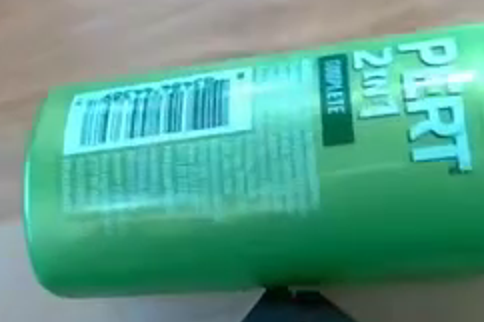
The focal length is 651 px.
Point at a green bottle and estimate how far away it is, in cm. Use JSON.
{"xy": [355, 156], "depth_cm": 8.6}
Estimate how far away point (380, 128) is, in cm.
8.6
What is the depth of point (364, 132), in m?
0.09
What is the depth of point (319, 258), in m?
0.09
